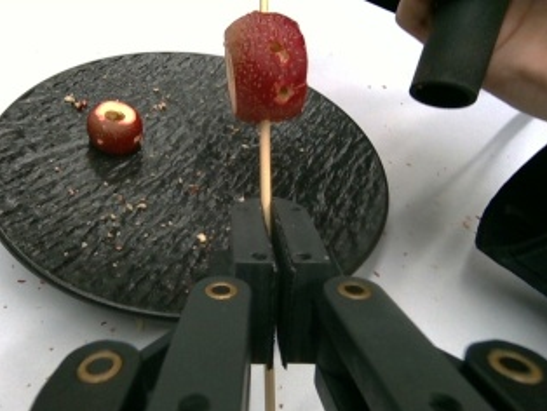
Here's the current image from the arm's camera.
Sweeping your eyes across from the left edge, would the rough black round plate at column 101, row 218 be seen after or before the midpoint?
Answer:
before
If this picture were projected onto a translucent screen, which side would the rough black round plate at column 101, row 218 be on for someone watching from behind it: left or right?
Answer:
right
